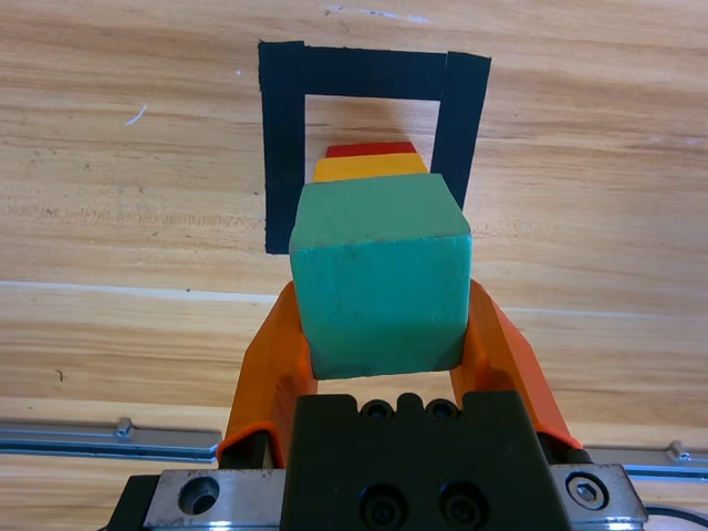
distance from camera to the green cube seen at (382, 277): 100 millimetres.
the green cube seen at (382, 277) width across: 41 millimetres.
